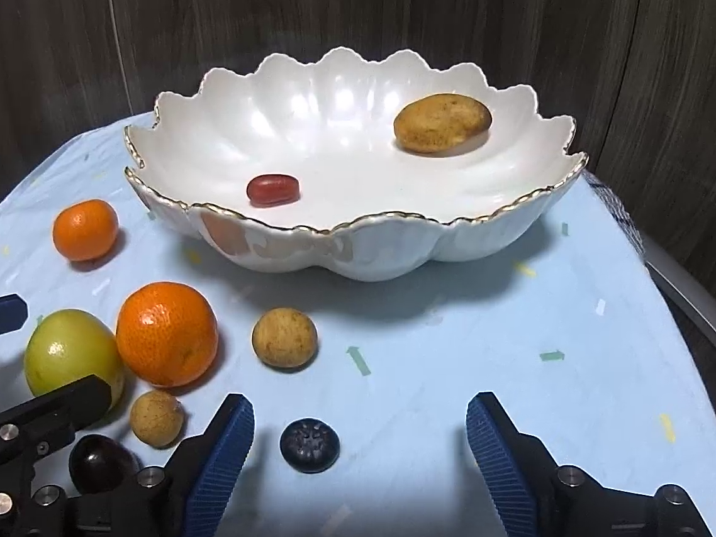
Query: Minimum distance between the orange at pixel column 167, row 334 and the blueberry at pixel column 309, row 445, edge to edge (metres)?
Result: 0.04 m
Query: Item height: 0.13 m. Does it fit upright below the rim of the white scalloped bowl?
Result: no
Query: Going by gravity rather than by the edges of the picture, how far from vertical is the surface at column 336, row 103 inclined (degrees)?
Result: 45°
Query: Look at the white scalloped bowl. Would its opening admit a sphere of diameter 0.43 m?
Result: no
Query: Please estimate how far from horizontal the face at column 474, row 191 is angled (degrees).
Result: 16°
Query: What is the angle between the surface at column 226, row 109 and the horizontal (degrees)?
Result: 61°
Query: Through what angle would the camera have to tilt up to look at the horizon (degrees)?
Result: 43°
